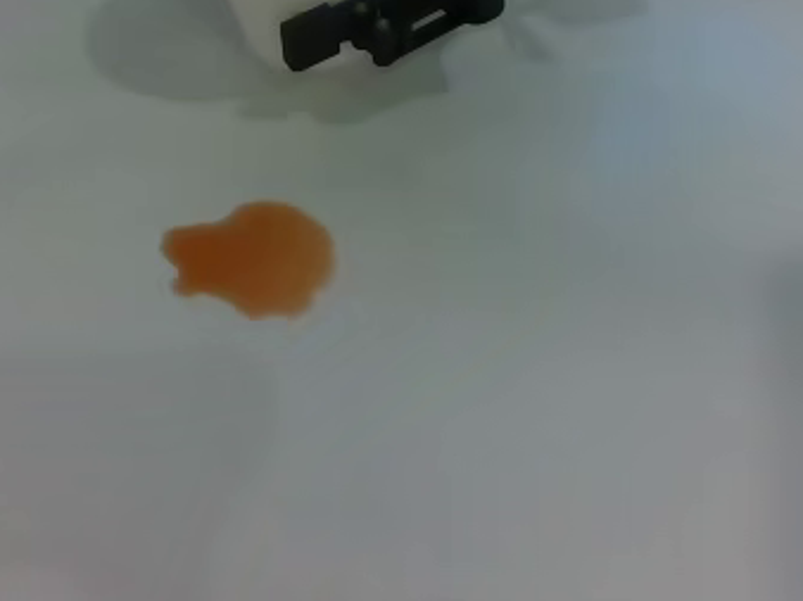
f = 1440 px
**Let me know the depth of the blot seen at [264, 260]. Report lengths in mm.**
The camera is separated from the blot seen at [264, 260] by 449 mm.

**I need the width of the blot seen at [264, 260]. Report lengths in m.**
The blot seen at [264, 260] has a width of 0.051 m.

